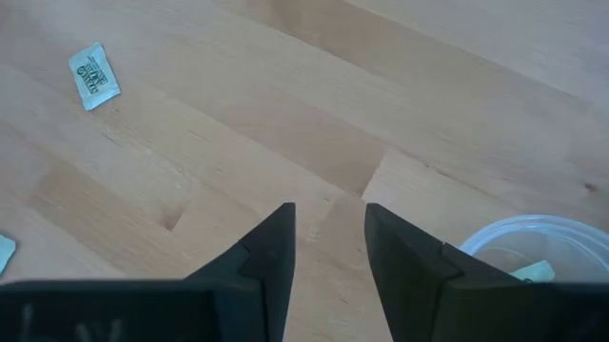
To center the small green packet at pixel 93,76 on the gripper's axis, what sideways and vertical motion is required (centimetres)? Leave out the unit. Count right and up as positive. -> [-20.3, 3.8]
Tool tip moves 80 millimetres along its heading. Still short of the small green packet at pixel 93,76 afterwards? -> yes
